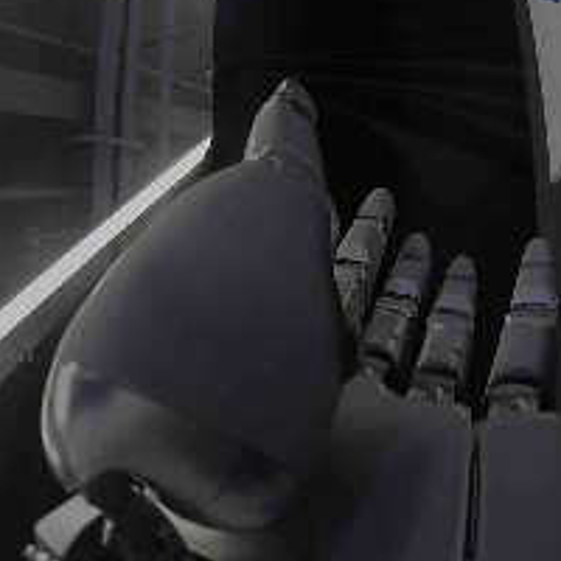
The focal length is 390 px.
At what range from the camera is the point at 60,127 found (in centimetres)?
203.2

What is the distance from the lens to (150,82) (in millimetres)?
2350

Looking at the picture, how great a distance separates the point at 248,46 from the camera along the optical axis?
1.393 meters

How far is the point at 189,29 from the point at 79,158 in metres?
1.160

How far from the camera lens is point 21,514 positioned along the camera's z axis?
0.625 meters

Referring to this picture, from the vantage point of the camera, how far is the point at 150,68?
230.6 centimetres

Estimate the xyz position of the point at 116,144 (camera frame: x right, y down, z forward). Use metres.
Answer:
(-1.002, -0.621, 2.143)

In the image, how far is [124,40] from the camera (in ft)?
6.951

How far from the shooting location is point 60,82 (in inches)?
76.22

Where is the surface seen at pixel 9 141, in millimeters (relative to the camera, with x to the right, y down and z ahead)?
(-1517, -527, 1769)

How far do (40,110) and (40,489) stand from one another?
1.848 m

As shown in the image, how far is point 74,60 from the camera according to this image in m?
2.029

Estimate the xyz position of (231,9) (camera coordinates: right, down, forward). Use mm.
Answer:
(-199, -857, 1360)

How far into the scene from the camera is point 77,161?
2.181m
